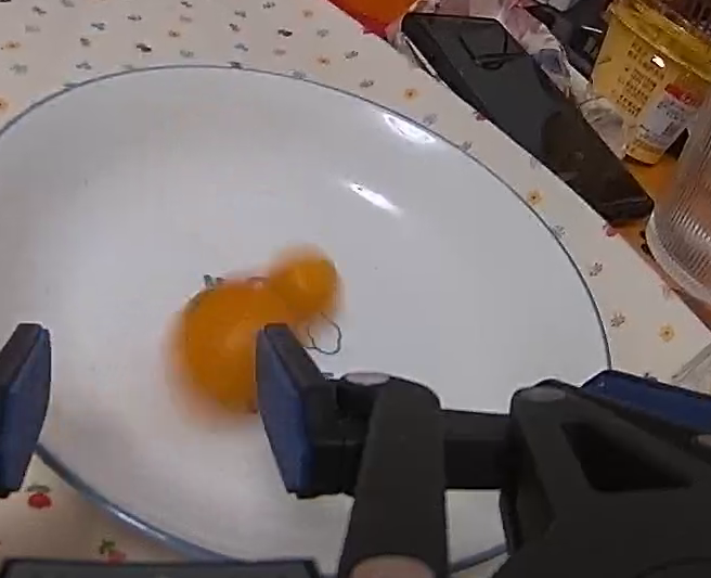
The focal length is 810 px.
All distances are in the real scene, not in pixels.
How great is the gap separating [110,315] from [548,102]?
286 mm

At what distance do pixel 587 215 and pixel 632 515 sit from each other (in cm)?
29.9

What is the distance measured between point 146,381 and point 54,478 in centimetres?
4.2

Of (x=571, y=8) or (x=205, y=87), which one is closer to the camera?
(x=205, y=87)

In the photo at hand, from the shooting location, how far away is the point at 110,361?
0.747 feet

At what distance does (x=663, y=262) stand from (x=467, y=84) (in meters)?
0.14

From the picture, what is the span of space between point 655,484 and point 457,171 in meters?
0.23

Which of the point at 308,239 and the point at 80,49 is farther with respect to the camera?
the point at 80,49

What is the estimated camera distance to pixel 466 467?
0.359 feet

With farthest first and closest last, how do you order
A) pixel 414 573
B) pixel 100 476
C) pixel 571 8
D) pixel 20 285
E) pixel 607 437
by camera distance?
pixel 571 8 → pixel 20 285 → pixel 100 476 → pixel 607 437 → pixel 414 573

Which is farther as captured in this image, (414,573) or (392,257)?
(392,257)

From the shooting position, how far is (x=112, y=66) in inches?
13.61

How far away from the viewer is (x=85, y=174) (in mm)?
255

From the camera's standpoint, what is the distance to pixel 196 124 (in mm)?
289

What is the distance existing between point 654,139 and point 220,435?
0.33 m

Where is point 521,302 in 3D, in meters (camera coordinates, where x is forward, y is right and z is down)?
(0.285, 0.060, 0.006)

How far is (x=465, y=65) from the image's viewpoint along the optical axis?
16.74 inches

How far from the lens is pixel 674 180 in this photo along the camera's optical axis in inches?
14.92

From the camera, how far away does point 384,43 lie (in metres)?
0.42

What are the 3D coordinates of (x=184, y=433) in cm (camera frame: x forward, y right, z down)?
(22.1, -4.6, 4.1)

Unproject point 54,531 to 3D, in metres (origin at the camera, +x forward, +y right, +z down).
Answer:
(0.190, -0.073, 0.064)

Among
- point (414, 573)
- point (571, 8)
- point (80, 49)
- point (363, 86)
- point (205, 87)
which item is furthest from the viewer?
point (571, 8)

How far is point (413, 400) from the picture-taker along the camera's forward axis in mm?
107
